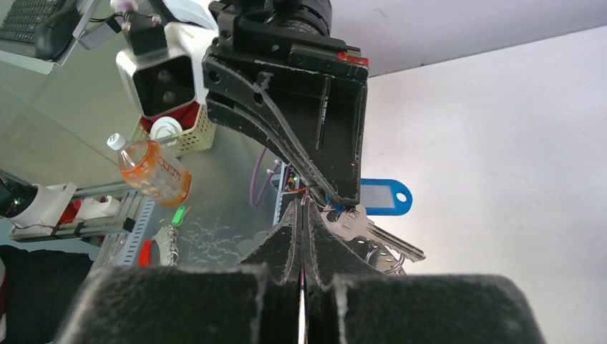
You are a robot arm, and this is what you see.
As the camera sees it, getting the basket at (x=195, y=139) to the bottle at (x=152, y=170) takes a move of 38 millimetres to the left, 77 millimetres down and 136 millimetres back.
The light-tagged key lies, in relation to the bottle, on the right side of it in the image.
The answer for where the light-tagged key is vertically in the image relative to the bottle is down.
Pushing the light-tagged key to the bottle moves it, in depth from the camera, farther
